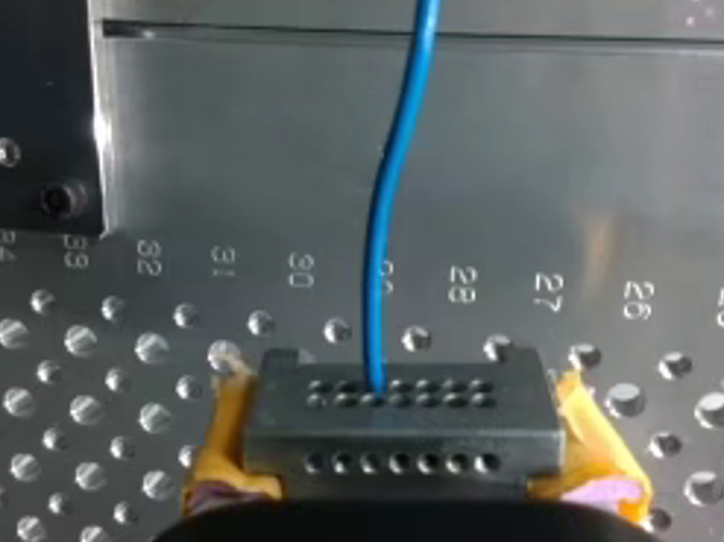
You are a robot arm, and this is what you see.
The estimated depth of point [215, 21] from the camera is 8.0 inches.
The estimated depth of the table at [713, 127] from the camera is 7.3 inches.
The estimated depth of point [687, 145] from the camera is 7.4 inches.
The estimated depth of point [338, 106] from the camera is 8.0 inches.
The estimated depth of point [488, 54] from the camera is 7.5 inches.
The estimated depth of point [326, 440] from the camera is 4.1 inches.
